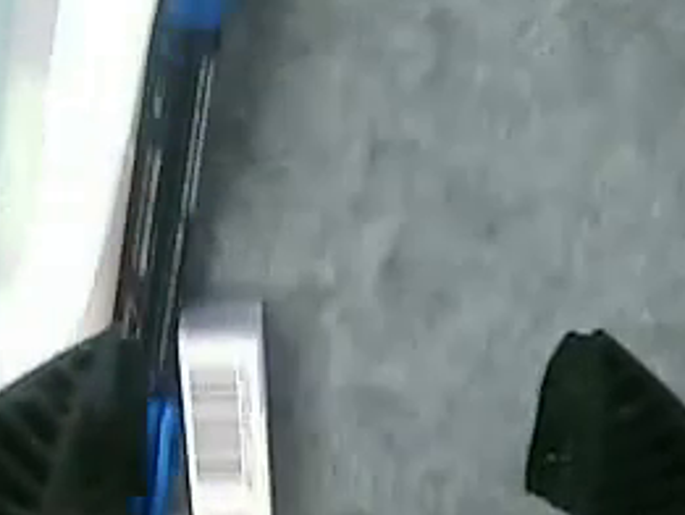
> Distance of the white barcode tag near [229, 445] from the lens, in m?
0.23
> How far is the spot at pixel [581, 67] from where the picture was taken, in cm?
20
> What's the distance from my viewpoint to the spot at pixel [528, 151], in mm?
209
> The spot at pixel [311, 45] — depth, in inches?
8
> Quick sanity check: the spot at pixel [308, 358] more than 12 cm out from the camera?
yes
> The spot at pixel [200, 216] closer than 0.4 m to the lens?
yes
